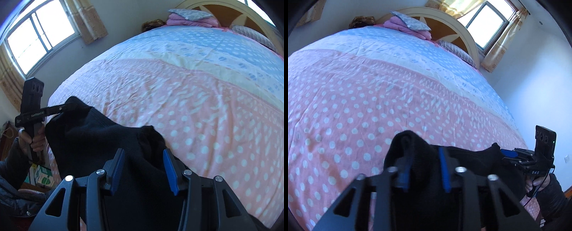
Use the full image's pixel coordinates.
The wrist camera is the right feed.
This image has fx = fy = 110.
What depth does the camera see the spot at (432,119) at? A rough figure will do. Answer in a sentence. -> The spot at (432,119) sits 0.22m from the camera.
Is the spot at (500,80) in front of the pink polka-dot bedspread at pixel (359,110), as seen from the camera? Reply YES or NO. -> NO
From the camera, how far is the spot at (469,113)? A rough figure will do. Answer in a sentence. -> Relative to the camera, the spot at (469,113) sits at a depth of 0.31m.
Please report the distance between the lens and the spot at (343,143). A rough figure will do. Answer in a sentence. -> The spot at (343,143) is at a depth of 0.10m.
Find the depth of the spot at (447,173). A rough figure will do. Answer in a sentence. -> In this image, the depth of the spot at (447,173) is roughly 0.07m.
